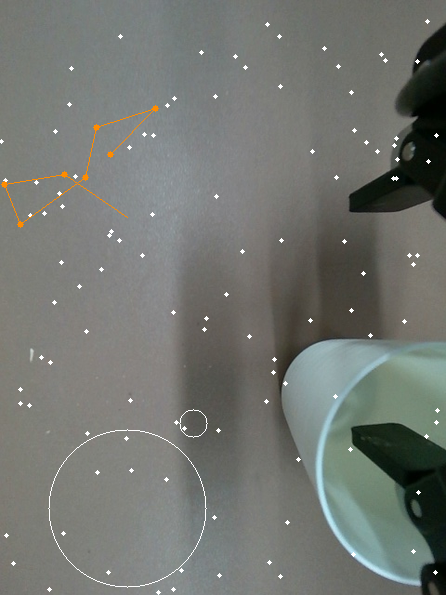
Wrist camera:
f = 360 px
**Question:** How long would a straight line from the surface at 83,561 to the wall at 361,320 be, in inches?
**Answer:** 7

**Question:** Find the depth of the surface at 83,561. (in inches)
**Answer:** 7

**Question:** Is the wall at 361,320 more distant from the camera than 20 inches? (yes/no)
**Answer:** No

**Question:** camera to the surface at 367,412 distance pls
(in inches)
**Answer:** 7

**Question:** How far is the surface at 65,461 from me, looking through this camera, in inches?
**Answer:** 7

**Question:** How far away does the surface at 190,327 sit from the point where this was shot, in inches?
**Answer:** 7

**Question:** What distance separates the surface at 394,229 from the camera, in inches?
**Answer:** 8

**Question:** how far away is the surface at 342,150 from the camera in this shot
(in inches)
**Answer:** 7

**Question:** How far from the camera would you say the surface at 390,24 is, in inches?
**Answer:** 7

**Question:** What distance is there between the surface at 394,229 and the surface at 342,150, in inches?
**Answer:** 2

